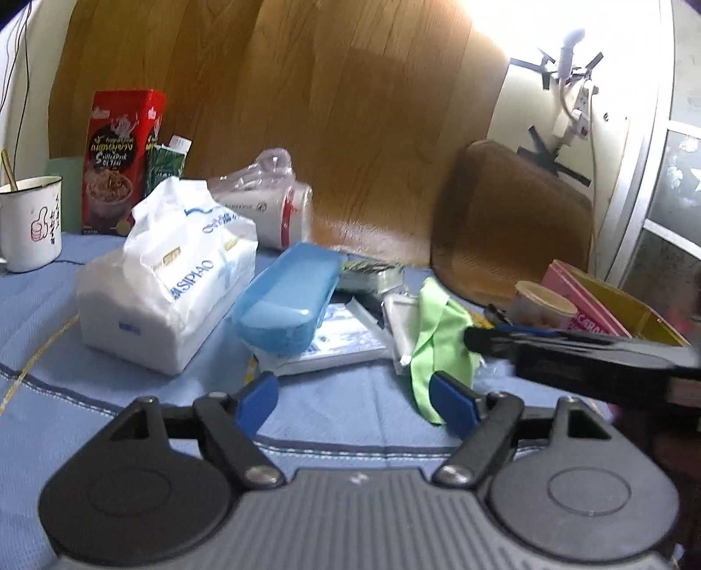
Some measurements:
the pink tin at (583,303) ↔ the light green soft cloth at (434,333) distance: 25.4 centimetres
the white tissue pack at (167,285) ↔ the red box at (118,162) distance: 26.2 centimetres
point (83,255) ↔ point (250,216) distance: 21.4 centimetres
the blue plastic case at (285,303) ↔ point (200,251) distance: 7.8 centimetres
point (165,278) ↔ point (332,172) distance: 36.6 centimetres
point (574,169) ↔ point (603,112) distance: 18.9 centimetres
